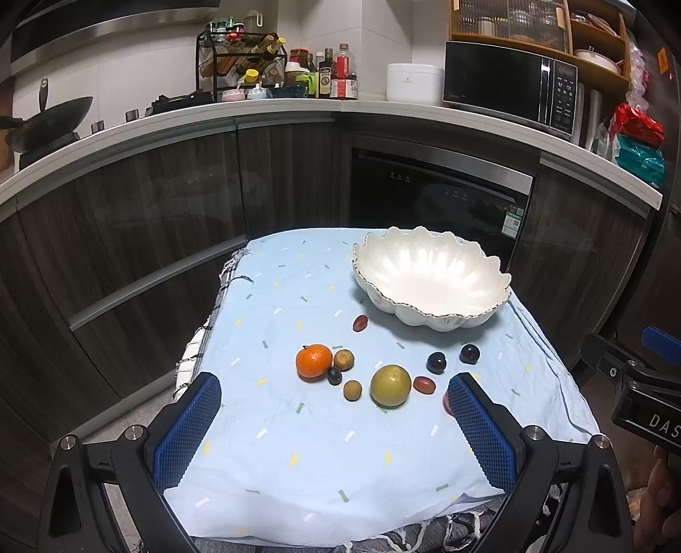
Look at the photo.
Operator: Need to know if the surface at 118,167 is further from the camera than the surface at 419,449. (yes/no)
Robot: yes
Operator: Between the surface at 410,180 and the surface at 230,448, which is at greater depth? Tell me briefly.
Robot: The surface at 410,180 is the farther one.
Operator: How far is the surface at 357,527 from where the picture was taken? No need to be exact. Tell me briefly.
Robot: 0.17 m from the camera.
